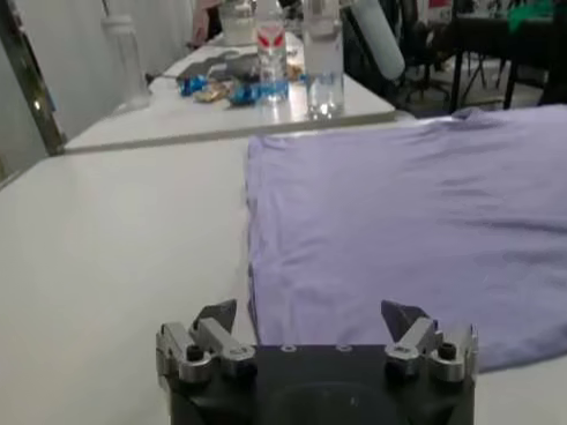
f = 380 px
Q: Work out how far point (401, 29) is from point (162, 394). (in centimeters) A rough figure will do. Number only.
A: 400
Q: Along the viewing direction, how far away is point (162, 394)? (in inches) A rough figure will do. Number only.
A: 8
